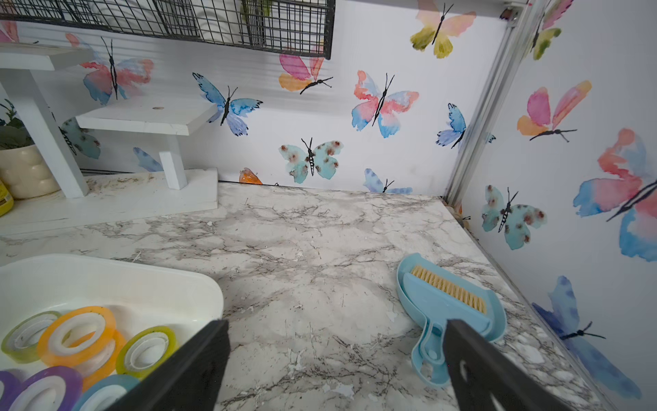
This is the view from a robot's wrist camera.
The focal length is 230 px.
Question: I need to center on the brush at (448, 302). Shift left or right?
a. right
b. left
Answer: a.

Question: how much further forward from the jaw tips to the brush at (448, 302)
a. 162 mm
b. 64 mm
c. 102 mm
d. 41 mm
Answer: a.

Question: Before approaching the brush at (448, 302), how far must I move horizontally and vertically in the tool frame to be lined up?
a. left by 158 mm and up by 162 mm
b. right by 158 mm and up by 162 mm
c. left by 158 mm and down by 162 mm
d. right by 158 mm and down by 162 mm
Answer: d.

